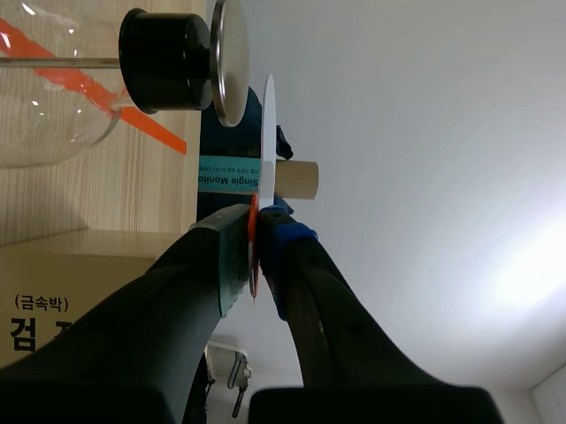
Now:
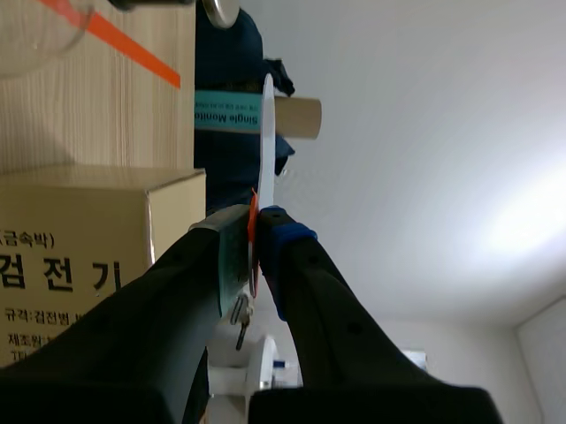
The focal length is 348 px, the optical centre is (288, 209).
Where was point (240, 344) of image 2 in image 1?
[237, 411]
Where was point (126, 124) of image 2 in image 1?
[135, 190]
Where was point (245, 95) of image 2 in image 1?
[246, 160]
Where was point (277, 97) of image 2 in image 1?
[276, 161]
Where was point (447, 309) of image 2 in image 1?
[455, 370]
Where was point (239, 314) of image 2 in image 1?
[236, 376]
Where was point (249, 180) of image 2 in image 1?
hidden
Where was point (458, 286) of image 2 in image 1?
[464, 344]
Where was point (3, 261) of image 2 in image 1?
[16, 325]
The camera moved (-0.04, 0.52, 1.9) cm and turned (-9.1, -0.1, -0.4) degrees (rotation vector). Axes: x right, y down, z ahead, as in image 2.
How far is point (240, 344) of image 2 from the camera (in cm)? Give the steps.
In image 1: (237, 411)
Lens distortion: small
With the camera's turn undone = (237, 411) rotated by (9.1, 0.1, 0.4) degrees = (240, 342)
Parallax in y = 342 - 344 = -2 px, too small to triangulate
Depth by eye: about 251.1 cm
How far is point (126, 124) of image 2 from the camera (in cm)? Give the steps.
In image 1: (135, 190)
Lens distortion: small
With the camera's turn undone = (135, 190) rotated by (9.1, 0.1, 0.4) degrees = (133, 133)
Parallax in y = 133 - 124 = 9 px, too small to triangulate
Depth by eye: about 35.1 cm
